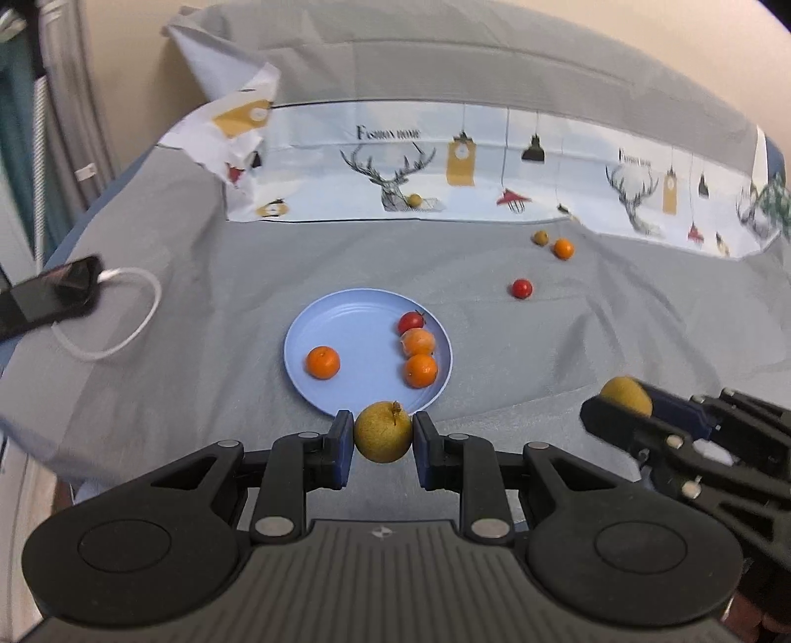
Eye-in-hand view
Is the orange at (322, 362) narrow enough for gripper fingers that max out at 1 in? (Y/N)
N
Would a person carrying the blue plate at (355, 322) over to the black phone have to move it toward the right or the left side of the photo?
left
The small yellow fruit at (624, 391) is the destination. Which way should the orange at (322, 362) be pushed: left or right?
right
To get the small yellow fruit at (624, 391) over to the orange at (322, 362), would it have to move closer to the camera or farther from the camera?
farther
